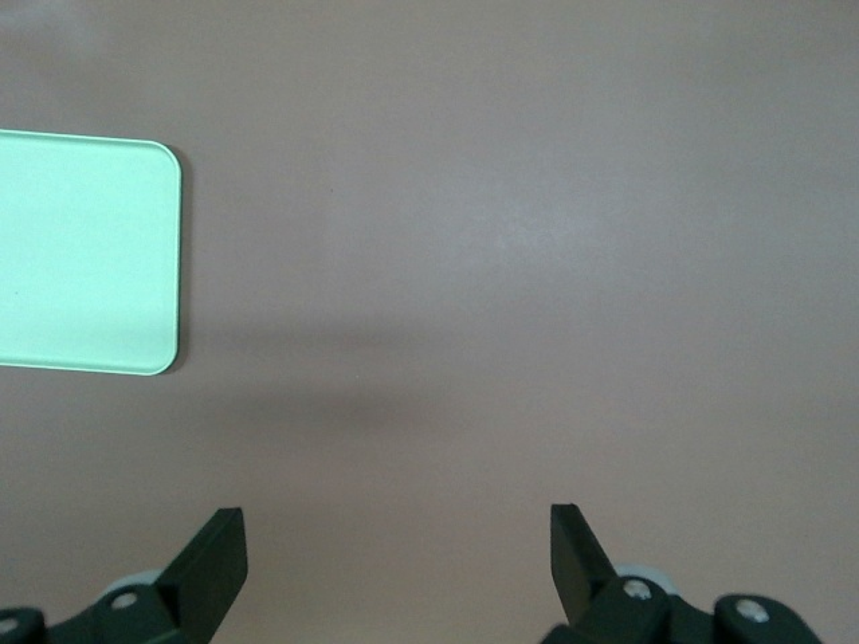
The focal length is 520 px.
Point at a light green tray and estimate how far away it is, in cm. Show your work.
Position in the image: (90, 204)
Endpoints: (86, 370), (91, 138)
Span in pixels = √((91 - 86)² + (370 - 138)²) = 232 px
True span ≈ 26.6 cm
Depth = focal length · true span / span in pixels = 520 · 26.6 / 232 = 59.6 cm
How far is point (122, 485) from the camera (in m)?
0.628
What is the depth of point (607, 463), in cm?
62.1
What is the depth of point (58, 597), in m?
0.644
